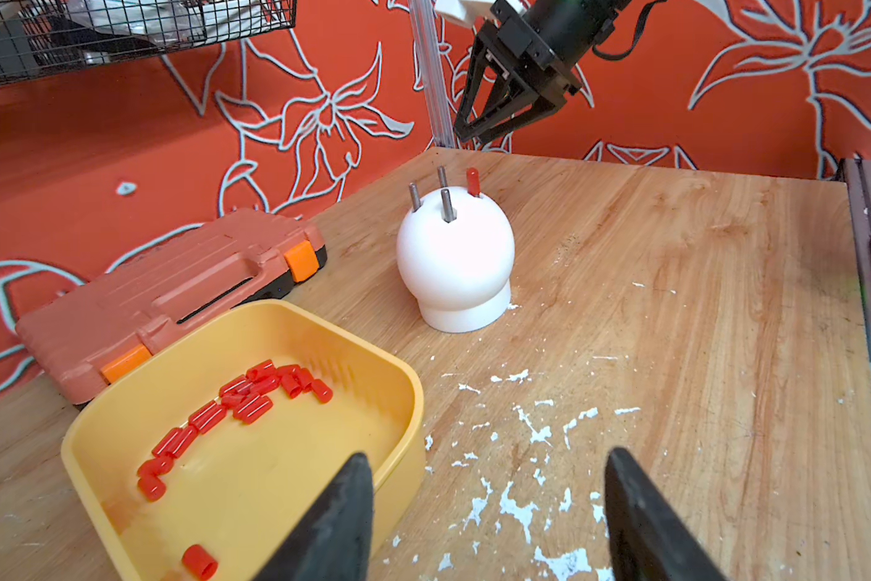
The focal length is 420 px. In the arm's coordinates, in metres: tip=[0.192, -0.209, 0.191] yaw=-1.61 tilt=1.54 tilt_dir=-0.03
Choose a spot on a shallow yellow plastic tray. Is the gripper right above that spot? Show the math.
Shallow yellow plastic tray: at (247, 479)
Where the gripper would land: below the picture
Gap right in the picture ≈ -0.206 m
Gap up in the picture ≈ 0.131 m
Picture right, in the arm's axes = (cos(yaw), sin(yaw)) = (cos(-1.61), sin(-1.61)) = (-0.039, -0.999)
Picture up, in the arm's axes = (-sin(yaw), cos(yaw)) = (0.999, -0.039)
Move = gap right × picture right + gap up × picture up = -0.206 × (-0.039, -0.999) + 0.131 × (0.999, -0.039) = (0.139, 0.201) m
Goal = tip + move = (0.192, -0.209) + (0.139, 0.201) = (0.331, -0.008) m
Length of the move = √(0.139² + 0.201²) = 0.244 m
Lined up (within 0.02 m)? 0.244 ≥ 0.02, so no
